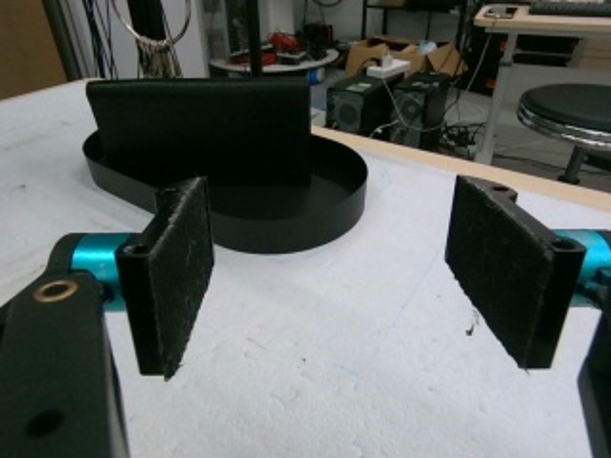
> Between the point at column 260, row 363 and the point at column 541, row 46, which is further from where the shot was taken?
The point at column 541, row 46, by depth.
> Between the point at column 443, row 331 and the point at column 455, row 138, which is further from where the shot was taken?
The point at column 455, row 138, by depth.
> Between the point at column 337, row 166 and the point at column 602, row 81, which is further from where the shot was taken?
The point at column 602, row 81, by depth.
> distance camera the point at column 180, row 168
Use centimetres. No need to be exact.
38 centimetres.
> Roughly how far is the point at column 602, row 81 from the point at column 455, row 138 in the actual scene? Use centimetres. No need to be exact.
They're about 63 centimetres apart.
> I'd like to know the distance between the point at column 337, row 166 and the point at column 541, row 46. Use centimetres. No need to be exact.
About 236 centimetres.
